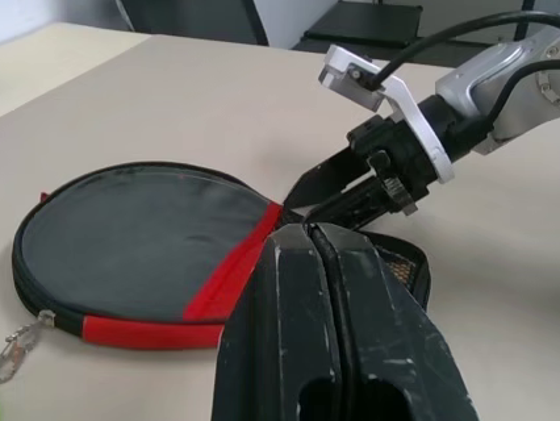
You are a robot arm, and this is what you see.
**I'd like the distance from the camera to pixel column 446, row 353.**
~6.5 cm

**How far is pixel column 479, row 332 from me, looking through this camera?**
~32.8 cm

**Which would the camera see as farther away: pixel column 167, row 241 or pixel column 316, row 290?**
pixel column 167, row 241

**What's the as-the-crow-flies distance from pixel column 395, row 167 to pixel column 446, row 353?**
~27.8 cm

